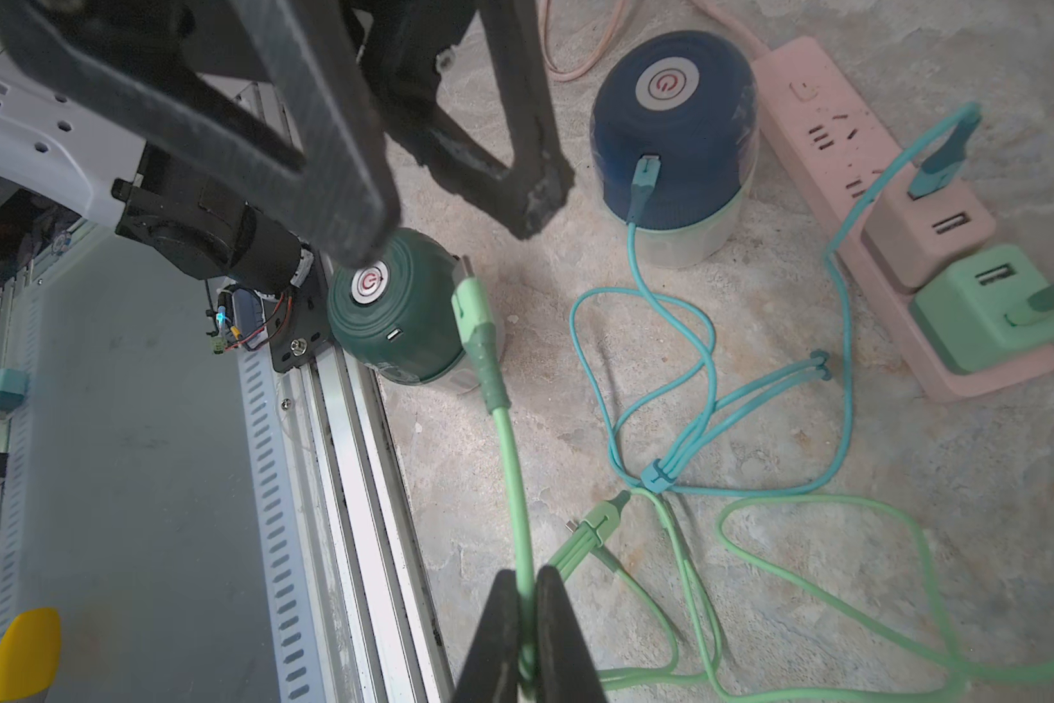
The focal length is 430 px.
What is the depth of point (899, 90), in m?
0.286
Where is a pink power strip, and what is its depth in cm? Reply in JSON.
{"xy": [860, 153], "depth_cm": 25.6}
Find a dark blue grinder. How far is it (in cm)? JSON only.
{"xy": [675, 133], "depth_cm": 20.8}
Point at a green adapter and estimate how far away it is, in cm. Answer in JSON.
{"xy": [987, 307], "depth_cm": 18.0}
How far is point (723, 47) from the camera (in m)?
0.209
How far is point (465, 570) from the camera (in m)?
0.303
